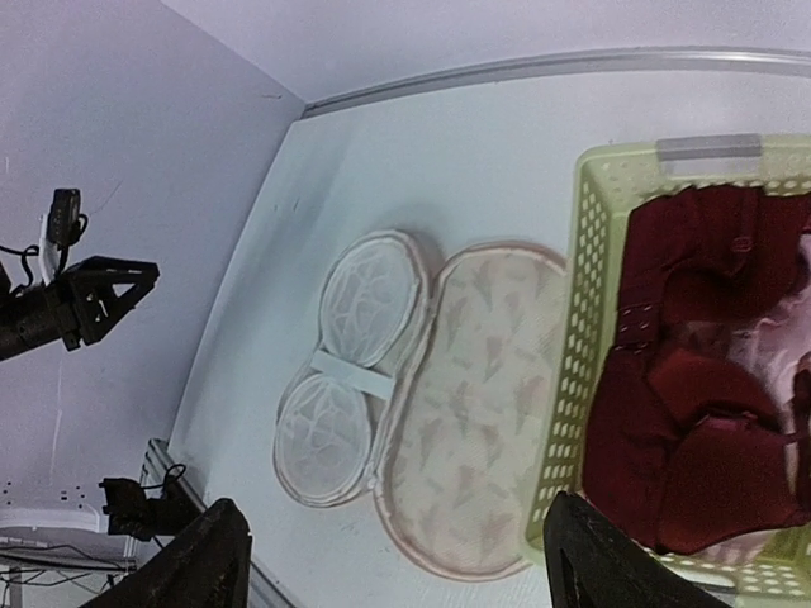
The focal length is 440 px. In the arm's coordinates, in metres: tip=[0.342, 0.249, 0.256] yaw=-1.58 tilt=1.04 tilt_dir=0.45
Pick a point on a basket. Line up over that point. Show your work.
Basket: at (577, 381)
Going straight down, the gripper lands at: (593, 491)
Offset right in the image ~ -0.007 m
Offset up in the image ~ 0.078 m
Image right, in the arm's axes = (cos(yaw), sin(yaw)) = (cos(-1.58), sin(-1.58)) = (-0.009, -1.000)
Image up, in the arm's axes = (-sin(yaw), cos(yaw)) = (1.000, -0.009)
Move = offset right * image right + offset up * image up = -0.007 * (-0.009, -1.000) + 0.078 * (1.000, -0.009) = (0.078, 0.006) m
Target = tip + move = (0.342, 0.249) + (0.078, 0.006) = (0.420, 0.255) m
Length of the move = sqrt(0.078**2 + 0.006**2) = 0.078 m
Lined up to begin with (within 0.02 m)? 0.078 >= 0.02, so no
